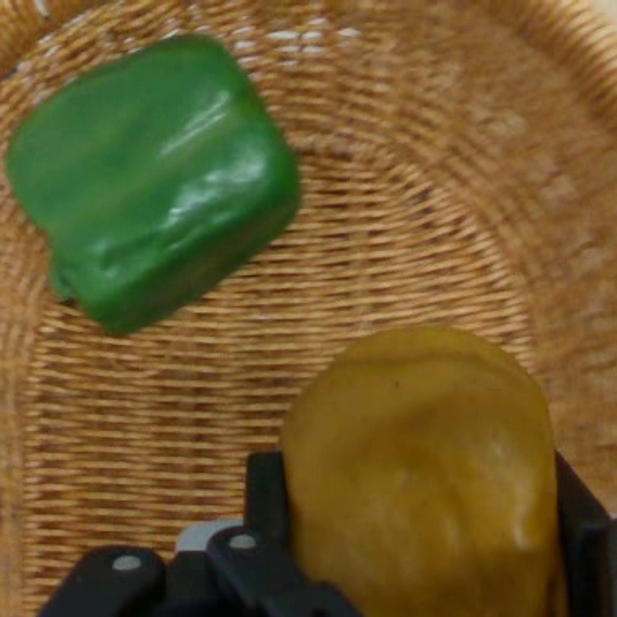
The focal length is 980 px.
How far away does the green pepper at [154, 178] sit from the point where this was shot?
Approximately 27.4 centimeters
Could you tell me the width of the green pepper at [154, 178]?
Approximately 7.1 centimeters
